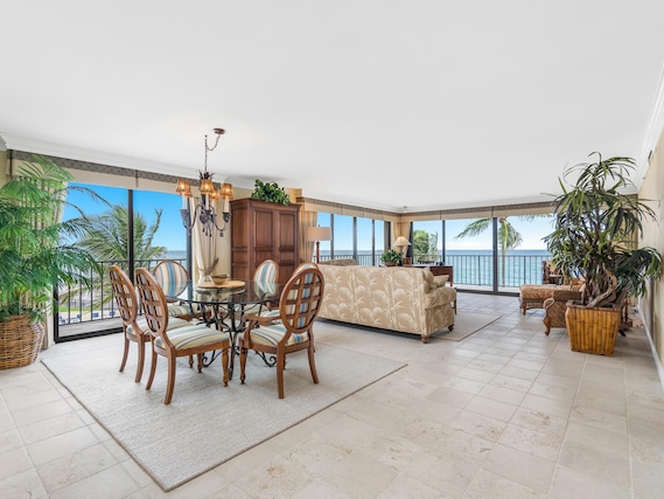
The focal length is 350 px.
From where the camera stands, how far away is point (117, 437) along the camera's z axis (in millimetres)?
2120

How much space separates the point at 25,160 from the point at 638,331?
770 centimetres

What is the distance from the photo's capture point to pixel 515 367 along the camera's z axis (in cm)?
331

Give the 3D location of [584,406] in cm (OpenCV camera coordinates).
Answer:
(180, 112, 250)

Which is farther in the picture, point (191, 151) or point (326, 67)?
point (191, 151)

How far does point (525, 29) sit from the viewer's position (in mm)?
1973

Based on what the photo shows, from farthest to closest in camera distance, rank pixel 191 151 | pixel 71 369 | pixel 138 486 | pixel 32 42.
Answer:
pixel 191 151
pixel 71 369
pixel 32 42
pixel 138 486

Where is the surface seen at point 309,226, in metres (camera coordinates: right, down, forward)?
(-0.47, -0.49, 7.43)

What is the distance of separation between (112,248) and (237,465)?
4660 mm

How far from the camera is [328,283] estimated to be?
16.6ft

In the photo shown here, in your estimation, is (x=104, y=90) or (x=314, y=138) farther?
(x=314, y=138)

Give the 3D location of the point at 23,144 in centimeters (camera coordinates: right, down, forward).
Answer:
(-337, -115, 385)

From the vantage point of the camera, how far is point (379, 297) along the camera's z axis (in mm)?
4520

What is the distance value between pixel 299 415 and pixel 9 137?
13.5 ft

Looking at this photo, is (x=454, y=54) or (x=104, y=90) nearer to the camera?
(x=454, y=54)

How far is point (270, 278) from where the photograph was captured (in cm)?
431

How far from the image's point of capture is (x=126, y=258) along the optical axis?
17.3 ft

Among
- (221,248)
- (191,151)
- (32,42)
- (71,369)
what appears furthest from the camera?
(221,248)

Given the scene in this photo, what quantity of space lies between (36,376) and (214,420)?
2.06m

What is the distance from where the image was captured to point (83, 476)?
178 centimetres

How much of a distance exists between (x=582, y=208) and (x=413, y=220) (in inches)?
255

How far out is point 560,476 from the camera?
1.74m

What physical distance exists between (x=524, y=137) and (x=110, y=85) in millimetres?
4000
